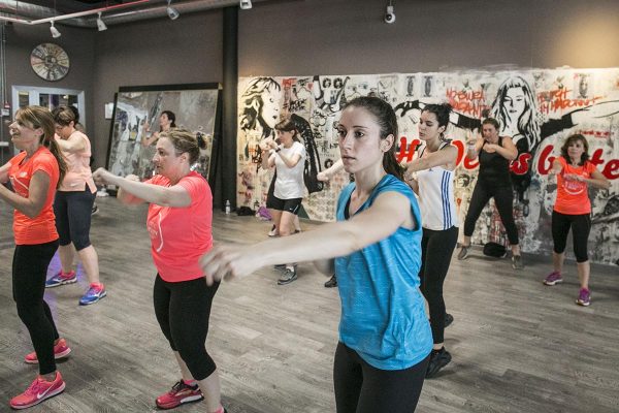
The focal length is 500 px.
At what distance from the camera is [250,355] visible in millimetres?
3135

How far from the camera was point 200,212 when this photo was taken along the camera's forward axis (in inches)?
85.2

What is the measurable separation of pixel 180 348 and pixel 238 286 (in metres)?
2.34

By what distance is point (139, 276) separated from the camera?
15.6ft

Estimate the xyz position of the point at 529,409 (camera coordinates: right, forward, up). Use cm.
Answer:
(114, 258, -105)

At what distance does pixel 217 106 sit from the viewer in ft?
27.0

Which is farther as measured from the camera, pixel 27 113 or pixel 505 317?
pixel 505 317

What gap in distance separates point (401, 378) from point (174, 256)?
3.76 ft

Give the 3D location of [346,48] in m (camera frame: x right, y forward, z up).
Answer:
(0.52, 7.02, 2.24)

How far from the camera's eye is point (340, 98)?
7027 mm

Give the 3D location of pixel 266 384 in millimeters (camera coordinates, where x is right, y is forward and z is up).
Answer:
(-240, 2775, -996)

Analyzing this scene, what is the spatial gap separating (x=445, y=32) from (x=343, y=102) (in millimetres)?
1642

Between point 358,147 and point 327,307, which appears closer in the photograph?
point 358,147

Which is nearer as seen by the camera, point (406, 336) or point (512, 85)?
point (406, 336)

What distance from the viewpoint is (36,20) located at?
885cm

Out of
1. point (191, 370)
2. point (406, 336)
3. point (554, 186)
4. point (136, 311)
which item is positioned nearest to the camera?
point (406, 336)

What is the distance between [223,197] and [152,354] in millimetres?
5488

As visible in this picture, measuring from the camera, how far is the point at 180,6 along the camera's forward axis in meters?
7.94

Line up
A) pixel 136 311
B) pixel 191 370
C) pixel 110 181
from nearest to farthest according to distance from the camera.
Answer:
pixel 110 181, pixel 191 370, pixel 136 311

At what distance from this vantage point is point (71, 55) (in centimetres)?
1028

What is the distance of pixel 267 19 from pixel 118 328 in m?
5.71

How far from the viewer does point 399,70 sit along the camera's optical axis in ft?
21.6

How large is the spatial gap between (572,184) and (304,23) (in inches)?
183
